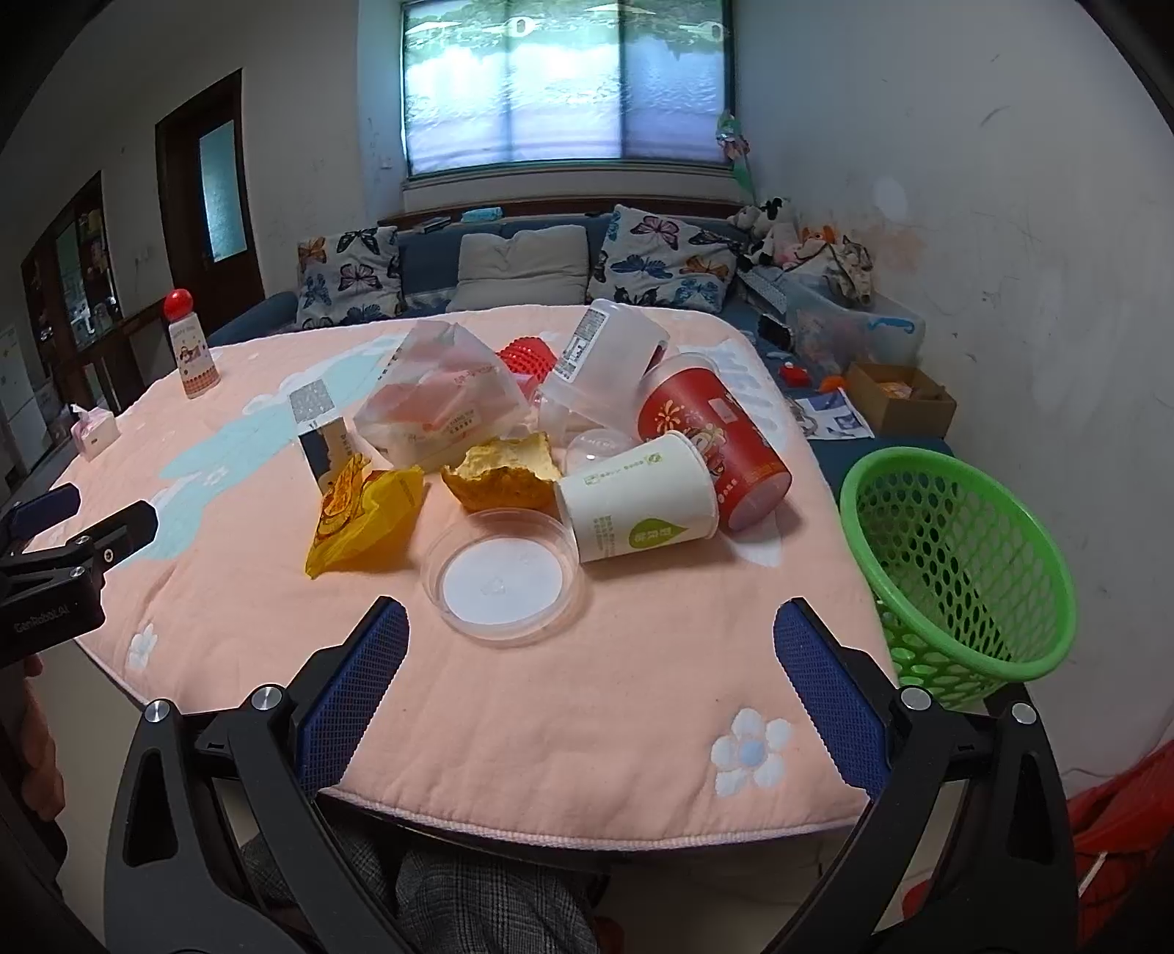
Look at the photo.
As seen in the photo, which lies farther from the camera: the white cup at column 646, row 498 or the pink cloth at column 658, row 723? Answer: I'd go with the white cup.
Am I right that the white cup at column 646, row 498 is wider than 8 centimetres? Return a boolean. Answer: False
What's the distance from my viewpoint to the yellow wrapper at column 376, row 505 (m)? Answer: The camera is 0.257 metres from the yellow wrapper at column 376, row 505.
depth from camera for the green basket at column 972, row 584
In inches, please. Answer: The depth is 14.2 inches.
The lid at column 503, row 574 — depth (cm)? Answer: I'd estimate 27.1 centimetres.
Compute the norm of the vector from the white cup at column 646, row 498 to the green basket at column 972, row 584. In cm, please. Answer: I'd say 42.5 centimetres.
